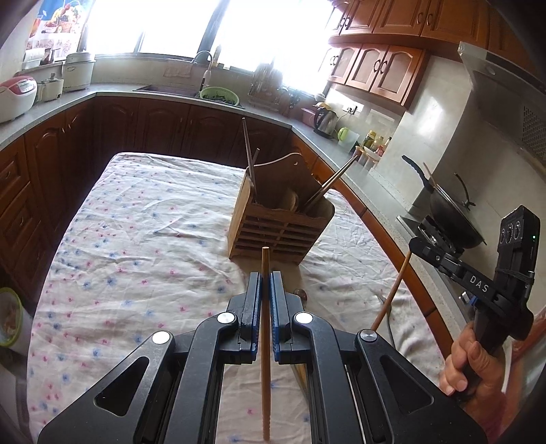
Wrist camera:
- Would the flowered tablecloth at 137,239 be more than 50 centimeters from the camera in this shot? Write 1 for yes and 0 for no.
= 0
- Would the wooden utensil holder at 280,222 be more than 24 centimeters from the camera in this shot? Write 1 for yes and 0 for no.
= 1
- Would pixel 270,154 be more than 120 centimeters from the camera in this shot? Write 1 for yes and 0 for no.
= 1
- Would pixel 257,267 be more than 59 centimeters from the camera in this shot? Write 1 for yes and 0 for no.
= 0
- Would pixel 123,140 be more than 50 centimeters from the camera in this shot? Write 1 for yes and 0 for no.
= 1
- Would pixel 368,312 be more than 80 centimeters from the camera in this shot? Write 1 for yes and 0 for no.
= 0
